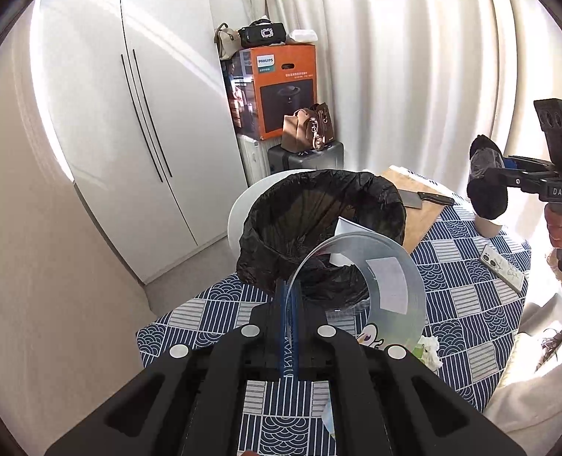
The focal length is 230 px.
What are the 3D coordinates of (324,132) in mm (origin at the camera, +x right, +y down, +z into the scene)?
(234, -520, 1141)

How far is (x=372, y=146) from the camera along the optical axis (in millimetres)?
1129

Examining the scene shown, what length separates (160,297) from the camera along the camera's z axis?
4.354ft

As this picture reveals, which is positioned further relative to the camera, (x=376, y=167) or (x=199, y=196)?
(x=199, y=196)

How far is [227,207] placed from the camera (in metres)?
1.571

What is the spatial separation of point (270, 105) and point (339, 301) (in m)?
1.103

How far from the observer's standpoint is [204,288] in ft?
4.473

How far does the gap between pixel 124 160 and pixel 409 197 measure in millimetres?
1296

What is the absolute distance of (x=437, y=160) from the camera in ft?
2.860

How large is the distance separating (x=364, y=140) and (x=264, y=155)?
0.584 m

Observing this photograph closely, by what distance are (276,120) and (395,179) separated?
76.2 centimetres

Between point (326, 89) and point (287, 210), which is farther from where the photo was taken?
point (326, 89)

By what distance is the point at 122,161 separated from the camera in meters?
0.962

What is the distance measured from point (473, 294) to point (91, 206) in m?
1.612

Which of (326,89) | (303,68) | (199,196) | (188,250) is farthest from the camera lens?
(188,250)

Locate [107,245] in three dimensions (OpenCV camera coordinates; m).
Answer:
(-0.998, 0.099, 1.029)

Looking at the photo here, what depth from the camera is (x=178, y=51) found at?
0.837m

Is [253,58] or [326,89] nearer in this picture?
[253,58]

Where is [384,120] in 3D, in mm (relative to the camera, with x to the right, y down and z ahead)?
(521, -546, 981)

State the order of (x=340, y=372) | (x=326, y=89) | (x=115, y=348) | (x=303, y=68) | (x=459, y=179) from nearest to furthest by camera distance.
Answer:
(x=340, y=372) → (x=115, y=348) → (x=459, y=179) → (x=303, y=68) → (x=326, y=89)

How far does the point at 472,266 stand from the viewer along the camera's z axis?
1.333 feet

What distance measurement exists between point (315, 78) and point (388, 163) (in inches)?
25.77

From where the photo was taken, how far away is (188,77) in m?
0.964
